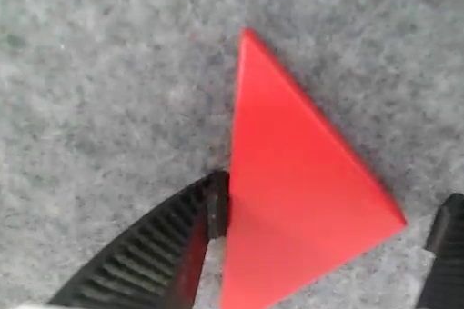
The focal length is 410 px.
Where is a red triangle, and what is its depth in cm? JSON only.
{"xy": [310, 209], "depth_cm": 11.3}
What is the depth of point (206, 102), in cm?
10.9
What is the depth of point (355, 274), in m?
0.133
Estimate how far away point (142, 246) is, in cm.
9.2
